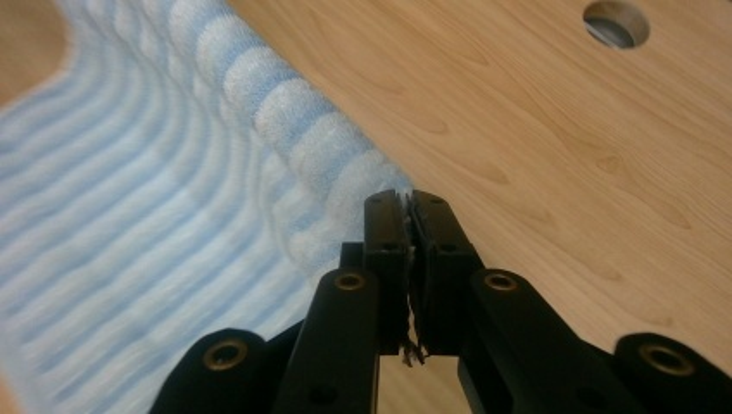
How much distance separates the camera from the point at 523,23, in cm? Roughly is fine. 28 centimetres
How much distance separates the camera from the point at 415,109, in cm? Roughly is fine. 25 centimetres
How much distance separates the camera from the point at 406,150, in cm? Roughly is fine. 24 centimetres
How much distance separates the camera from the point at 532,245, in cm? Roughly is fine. 22 centimetres
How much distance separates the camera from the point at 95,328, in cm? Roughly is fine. 19 centimetres
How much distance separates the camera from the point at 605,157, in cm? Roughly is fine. 24 centimetres
